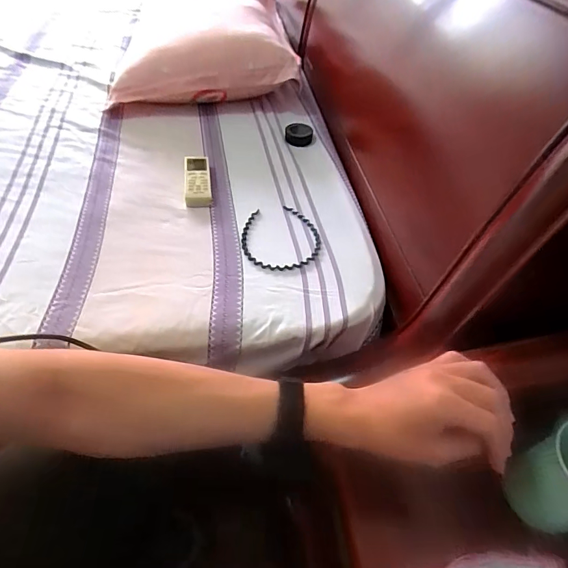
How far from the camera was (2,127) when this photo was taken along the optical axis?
771 mm

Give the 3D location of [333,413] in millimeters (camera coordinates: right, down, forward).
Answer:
(42, 112, 332)

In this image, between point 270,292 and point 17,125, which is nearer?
point 270,292

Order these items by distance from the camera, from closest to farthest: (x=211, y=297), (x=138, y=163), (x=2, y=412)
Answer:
(x=2, y=412), (x=211, y=297), (x=138, y=163)

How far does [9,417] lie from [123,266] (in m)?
0.297

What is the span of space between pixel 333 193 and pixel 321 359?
424 millimetres

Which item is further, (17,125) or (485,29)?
(485,29)

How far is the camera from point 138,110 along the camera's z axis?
844 mm

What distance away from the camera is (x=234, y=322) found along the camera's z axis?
49.5 centimetres

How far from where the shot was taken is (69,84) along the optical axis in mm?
918

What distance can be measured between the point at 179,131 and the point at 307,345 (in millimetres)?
602

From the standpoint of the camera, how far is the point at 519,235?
35.8 cm

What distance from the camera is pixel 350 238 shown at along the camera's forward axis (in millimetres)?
880

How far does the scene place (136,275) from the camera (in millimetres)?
528

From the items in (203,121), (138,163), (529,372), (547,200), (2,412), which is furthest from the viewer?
(203,121)

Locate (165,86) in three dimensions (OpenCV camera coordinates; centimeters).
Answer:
(-25.6, -42.7, 83.1)

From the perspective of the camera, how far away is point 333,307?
0.517 meters

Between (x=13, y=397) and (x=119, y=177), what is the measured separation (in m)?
0.503

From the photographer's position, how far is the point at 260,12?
1054 millimetres

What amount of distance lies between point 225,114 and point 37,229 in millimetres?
511

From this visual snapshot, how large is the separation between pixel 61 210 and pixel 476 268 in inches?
23.99

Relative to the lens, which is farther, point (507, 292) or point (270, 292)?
point (270, 292)

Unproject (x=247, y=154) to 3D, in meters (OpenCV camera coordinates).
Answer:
(-0.089, -0.311, 0.929)
